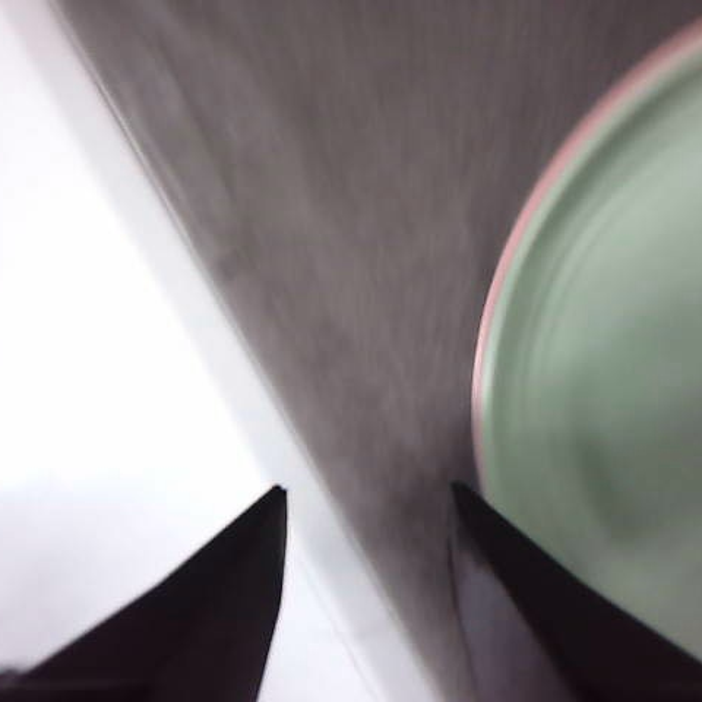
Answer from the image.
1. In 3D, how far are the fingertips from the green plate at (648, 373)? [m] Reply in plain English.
The fingertips are 0.119 meters from the green plate at (648, 373).
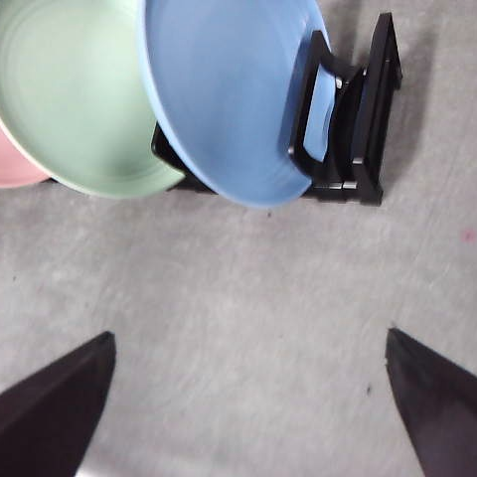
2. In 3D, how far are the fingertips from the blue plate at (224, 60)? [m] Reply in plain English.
The fingertips are 0.246 meters from the blue plate at (224, 60).
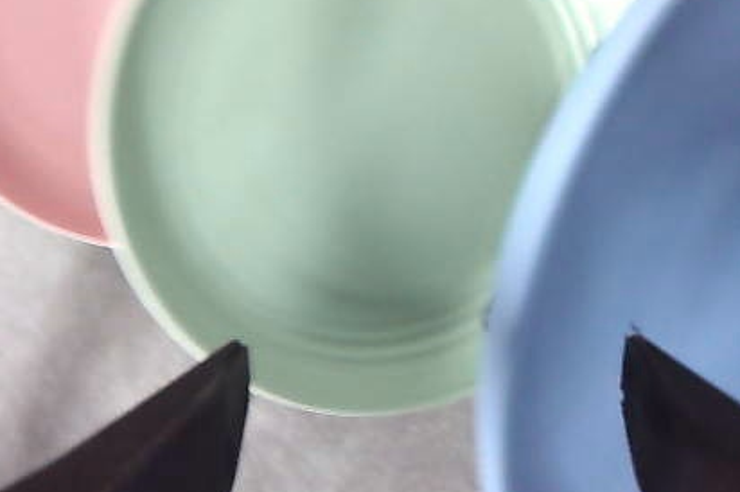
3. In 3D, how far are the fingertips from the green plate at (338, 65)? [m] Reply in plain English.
The fingertips are 0.172 meters from the green plate at (338, 65).
